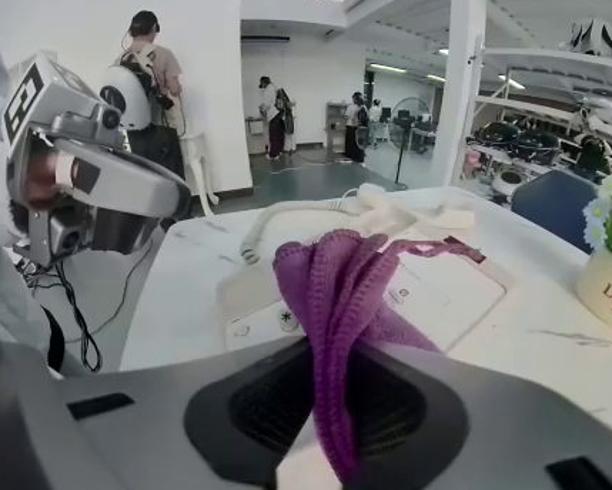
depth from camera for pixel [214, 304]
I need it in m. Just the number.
0.21
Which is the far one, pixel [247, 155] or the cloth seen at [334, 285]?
pixel [247, 155]
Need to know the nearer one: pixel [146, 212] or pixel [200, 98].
pixel [146, 212]
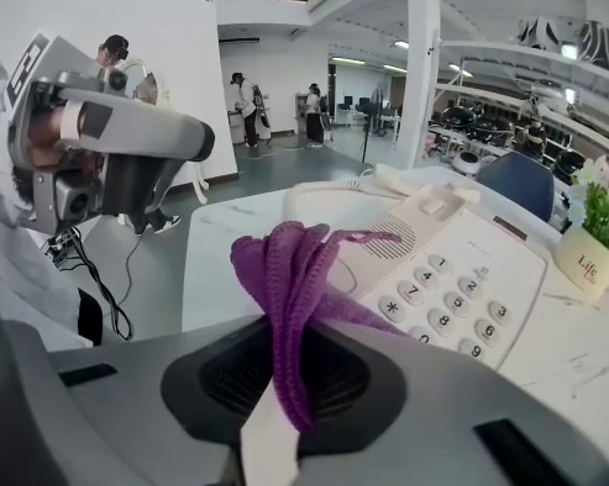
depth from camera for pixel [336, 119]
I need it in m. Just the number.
4.82
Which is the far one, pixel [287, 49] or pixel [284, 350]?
pixel [287, 49]
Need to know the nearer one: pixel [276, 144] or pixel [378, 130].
pixel [276, 144]
